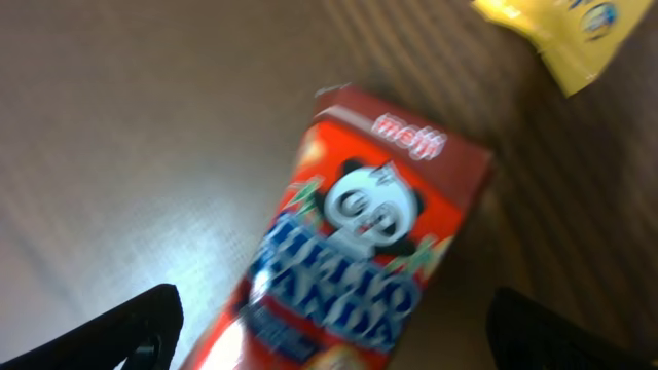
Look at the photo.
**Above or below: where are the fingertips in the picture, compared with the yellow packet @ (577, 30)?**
In the picture, the fingertips are below the yellow packet @ (577, 30).

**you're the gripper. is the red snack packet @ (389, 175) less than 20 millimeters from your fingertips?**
No

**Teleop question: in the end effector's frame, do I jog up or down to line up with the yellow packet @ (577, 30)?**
Shift up.

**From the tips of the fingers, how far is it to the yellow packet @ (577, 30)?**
Close to 150 millimeters.

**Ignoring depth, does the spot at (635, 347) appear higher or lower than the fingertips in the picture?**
In the picture, the spot at (635, 347) appears lower than the fingertips.

